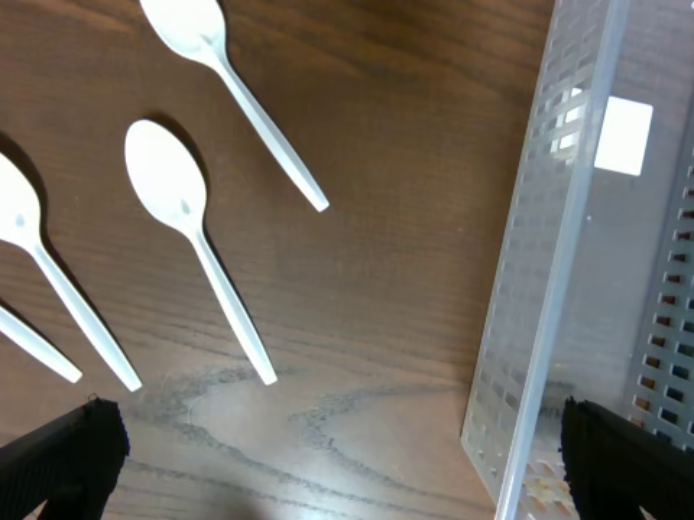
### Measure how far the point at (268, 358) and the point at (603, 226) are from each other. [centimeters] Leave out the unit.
22.7

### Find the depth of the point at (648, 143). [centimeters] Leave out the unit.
30.0

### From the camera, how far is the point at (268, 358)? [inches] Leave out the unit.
11.2

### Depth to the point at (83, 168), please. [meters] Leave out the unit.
0.264

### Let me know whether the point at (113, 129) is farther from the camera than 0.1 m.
yes

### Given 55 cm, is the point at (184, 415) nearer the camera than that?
yes

